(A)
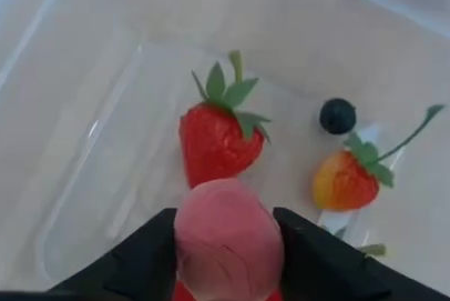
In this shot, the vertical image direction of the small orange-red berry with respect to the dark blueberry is down.
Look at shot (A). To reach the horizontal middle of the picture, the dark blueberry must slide left.
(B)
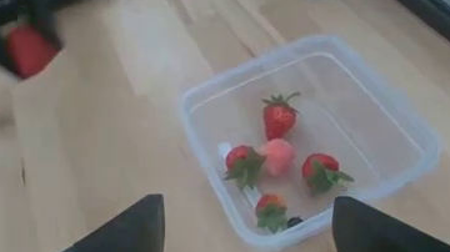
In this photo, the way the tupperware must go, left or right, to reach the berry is left.
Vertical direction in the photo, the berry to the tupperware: down.
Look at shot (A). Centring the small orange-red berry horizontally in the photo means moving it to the left.
